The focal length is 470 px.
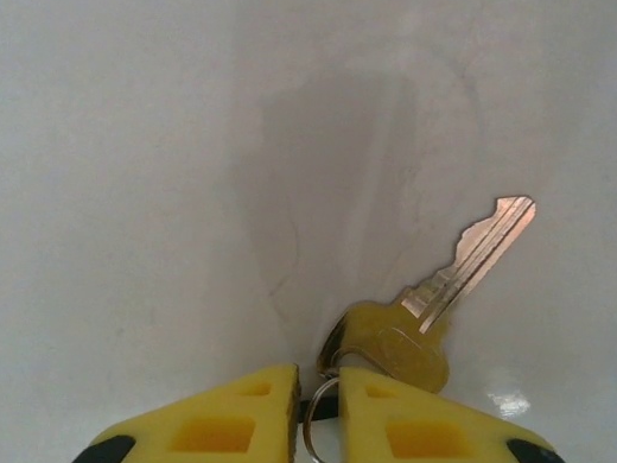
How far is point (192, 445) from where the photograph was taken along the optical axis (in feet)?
0.235

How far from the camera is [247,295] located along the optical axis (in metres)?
0.095

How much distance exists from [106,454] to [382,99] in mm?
72

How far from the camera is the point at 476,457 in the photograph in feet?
0.200

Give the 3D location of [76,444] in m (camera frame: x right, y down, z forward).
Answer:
(-0.051, 0.047, 0.104)

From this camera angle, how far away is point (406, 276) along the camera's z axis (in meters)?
0.093

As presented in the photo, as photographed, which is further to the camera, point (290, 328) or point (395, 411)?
point (290, 328)

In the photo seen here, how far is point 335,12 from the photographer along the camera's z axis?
0.276 ft

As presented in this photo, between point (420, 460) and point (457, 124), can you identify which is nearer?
point (420, 460)

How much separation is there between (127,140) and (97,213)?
0.016 metres

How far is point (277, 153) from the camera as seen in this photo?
0.294 ft

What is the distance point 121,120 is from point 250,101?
0.026m

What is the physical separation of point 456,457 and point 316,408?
0.038 meters

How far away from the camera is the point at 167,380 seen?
3.92 inches

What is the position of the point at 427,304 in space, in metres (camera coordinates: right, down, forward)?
(0.024, 0.015, 0.094)

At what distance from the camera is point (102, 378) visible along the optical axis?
0.330 feet

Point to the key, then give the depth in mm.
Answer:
[458, 274], 92 mm

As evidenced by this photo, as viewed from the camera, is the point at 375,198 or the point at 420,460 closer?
the point at 420,460
